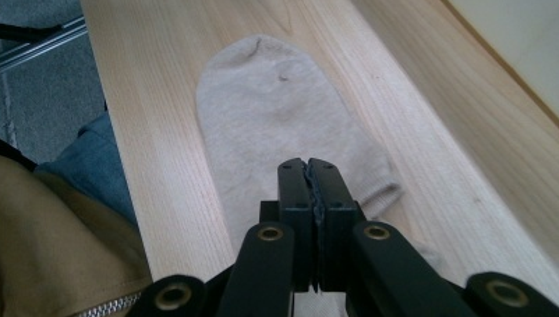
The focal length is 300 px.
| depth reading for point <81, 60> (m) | 1.045 |
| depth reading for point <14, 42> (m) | 1.123 |
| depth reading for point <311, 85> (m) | 0.174 |
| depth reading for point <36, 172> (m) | 0.287 |
